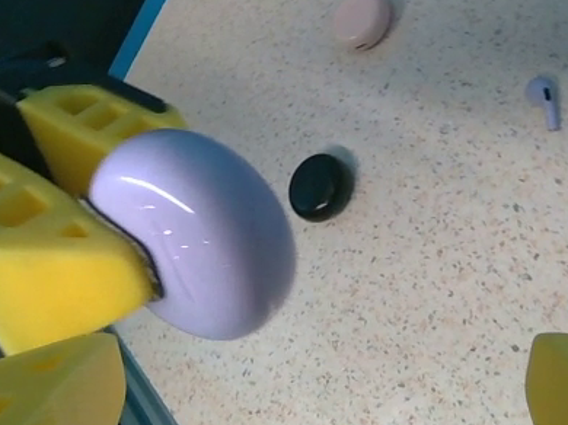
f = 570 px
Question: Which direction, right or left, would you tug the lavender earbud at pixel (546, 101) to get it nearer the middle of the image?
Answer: left

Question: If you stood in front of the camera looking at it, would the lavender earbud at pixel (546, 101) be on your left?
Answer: yes

